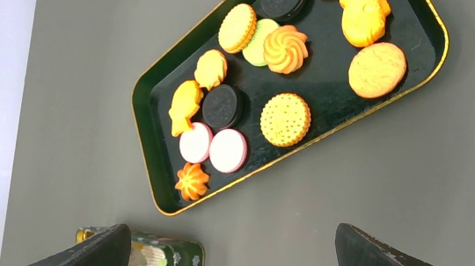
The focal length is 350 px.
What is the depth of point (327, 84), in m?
0.298
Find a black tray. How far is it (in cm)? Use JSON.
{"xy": [415, 28], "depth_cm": 25.8}
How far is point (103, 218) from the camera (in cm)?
48.7
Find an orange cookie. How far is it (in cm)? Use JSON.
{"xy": [378, 67], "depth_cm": 26.3}
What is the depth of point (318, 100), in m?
0.302
